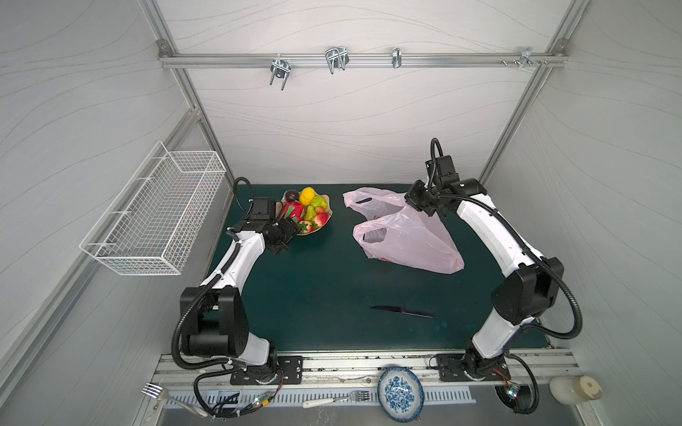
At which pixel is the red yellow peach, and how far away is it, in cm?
(322, 217), 103.0 cm
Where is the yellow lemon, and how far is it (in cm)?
(307, 195), 109.6 cm
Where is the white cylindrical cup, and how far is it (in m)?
(569, 390), 0.666 m
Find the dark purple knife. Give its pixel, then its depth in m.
(406, 311), 0.869 m
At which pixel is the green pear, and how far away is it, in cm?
(310, 215), 104.4 cm
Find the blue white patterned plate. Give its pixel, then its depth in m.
(400, 394), 0.708 m
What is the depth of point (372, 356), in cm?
78.5
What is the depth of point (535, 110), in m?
0.939
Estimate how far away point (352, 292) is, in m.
0.913
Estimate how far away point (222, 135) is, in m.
1.057
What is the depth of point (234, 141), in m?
1.071
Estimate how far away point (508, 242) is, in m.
0.502
